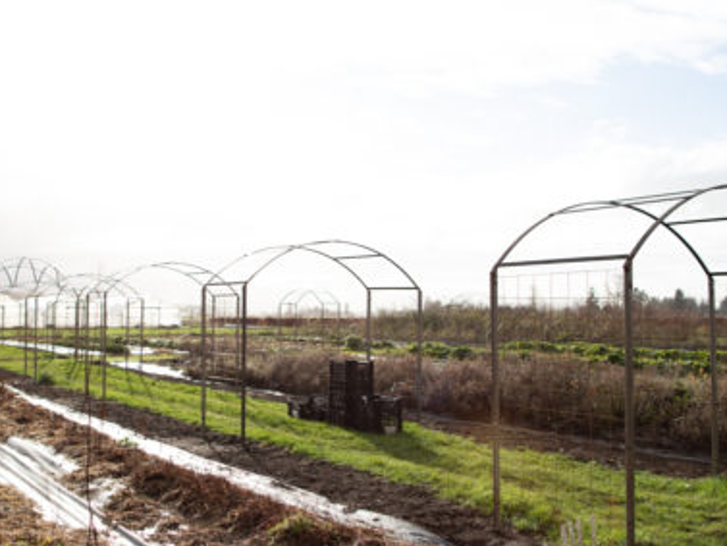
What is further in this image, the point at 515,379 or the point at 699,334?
the point at 699,334

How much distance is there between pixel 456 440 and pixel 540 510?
12.3 feet

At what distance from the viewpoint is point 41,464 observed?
29.5 ft

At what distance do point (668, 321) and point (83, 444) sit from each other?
39.4ft

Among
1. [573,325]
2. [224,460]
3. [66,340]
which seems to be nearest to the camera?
[224,460]

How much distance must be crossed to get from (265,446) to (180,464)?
1.55 metres

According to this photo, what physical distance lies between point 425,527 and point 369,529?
73 cm

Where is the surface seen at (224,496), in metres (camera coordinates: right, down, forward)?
(-1.45, 2.32, 7.22)

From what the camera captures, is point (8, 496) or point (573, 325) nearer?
point (8, 496)

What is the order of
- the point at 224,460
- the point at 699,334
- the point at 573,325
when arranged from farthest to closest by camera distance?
the point at 699,334 → the point at 573,325 → the point at 224,460

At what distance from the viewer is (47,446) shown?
9.95 metres

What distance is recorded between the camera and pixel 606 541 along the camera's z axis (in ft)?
20.6

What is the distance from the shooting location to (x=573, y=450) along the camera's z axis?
10.2 metres

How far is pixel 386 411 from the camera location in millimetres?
11621

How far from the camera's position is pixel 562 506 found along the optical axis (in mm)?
7285

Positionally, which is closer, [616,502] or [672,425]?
[616,502]

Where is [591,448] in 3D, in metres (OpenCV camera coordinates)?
(3.18, 2.49, 10.33)

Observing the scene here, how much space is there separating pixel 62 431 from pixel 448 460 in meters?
6.01

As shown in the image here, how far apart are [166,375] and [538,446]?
12547mm

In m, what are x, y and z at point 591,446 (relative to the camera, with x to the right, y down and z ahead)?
(3.22, 2.49, 10.44)

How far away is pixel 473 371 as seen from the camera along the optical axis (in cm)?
1391

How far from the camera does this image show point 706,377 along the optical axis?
12.3 meters

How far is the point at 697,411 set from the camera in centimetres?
1057
